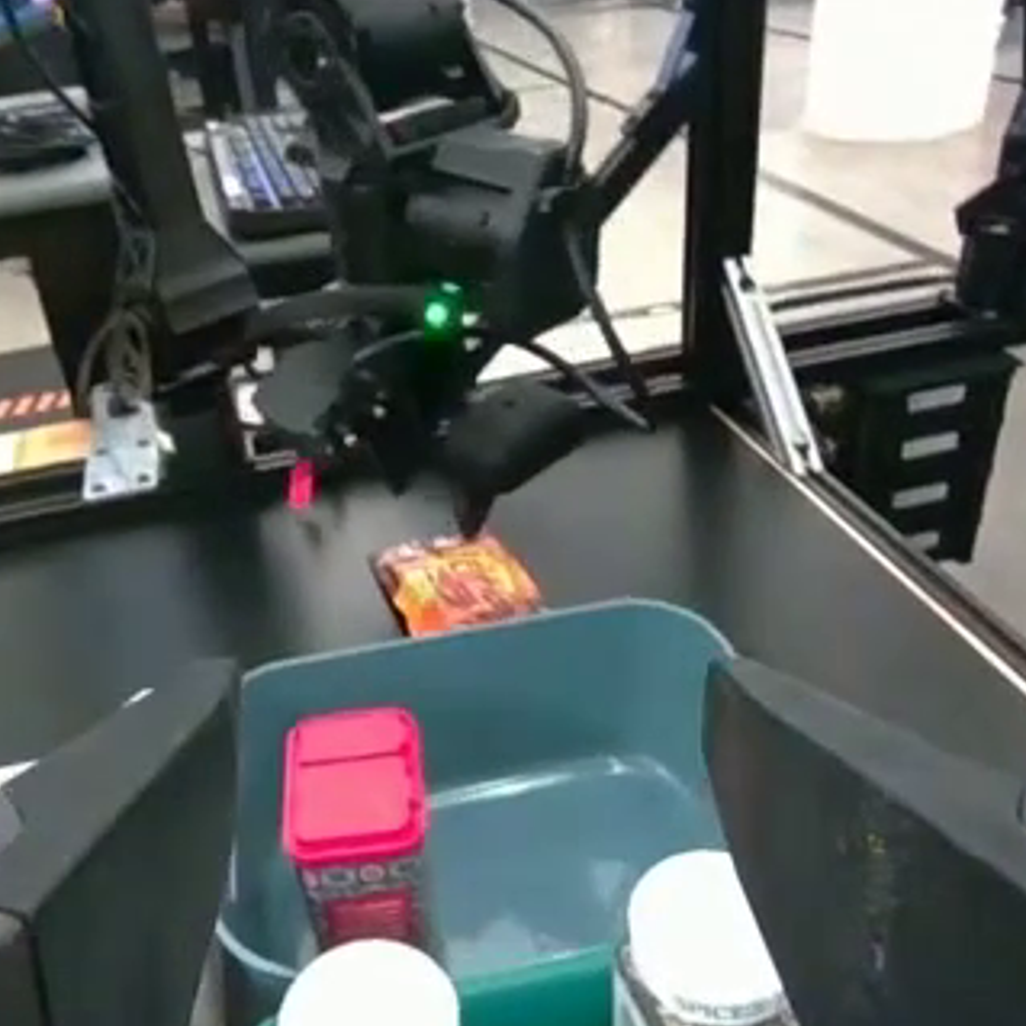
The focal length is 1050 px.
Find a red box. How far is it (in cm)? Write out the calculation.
Pixel: (355, 802)
Endpoints: (284, 828), (426, 828)
Size in pixels = 426 − 284 = 142 px
Real size ≈ 4.7 cm
Depth = focal length × real size / size in pixels = 1050 × 4.7 / 142 = 34.8 cm
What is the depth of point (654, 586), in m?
0.576
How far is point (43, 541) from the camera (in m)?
0.686
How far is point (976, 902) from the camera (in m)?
0.064
